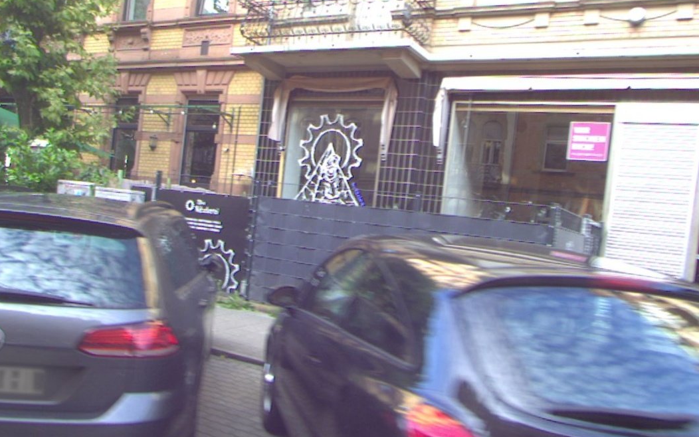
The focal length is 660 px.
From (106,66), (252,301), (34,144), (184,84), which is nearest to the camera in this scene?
(252,301)

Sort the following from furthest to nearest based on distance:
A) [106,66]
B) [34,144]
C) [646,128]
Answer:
1. [106,66]
2. [34,144]
3. [646,128]

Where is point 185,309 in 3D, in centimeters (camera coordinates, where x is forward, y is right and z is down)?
(327, -83, 44)

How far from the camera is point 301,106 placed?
524 inches

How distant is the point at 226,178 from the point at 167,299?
37.0ft

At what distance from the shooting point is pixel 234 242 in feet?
30.4

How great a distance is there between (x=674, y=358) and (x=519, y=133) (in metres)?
14.1

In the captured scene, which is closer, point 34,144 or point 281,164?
point 34,144

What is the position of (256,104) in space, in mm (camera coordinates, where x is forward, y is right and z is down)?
(13877, -1975, -2305)

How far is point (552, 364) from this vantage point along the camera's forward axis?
3.06m

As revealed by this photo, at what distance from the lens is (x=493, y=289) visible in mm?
1966

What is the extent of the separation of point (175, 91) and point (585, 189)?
32.4ft

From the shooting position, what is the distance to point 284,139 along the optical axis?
13.3 meters

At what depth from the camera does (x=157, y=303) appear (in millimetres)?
2985

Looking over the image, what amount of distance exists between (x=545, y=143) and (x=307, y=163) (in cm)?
578

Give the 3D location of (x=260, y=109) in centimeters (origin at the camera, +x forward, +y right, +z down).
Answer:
(1381, -189, -220)

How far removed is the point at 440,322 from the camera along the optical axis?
2.08 meters

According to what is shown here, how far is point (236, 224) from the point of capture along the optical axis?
928 centimetres

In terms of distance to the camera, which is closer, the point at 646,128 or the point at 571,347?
the point at 571,347

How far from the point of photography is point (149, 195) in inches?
399

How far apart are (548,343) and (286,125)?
10.9m

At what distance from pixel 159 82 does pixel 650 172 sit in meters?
10.6

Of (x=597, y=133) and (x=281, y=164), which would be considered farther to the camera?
(x=281, y=164)
